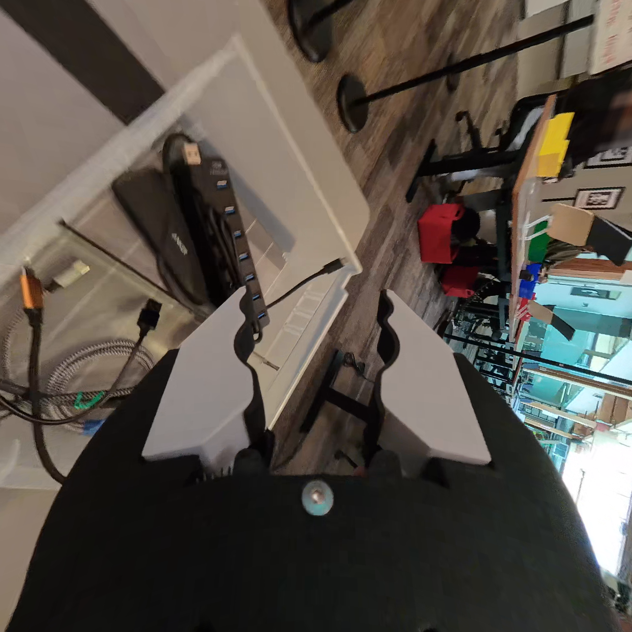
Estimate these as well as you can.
The point at (391,48) vs the point at (231,179): how much deeper into the scene is the first? -> 1.24 meters
Tell me how far into the scene the point at (435,225) sits, measured from the camera. -> 2.13 meters
How much distance separates the camera from the point at (33,32)? -> 0.17 meters
Tell me which of the point at (39,348) and the point at (291,412) sits nearer to the lens. -> the point at (39,348)
Estimate the real-world distance between the point at (39,348) and the point at (291,412). -> 1.49 meters
Taking depth into account, what's the distance between the point at (416,110) and the point at (435,225)? -> 0.81 meters
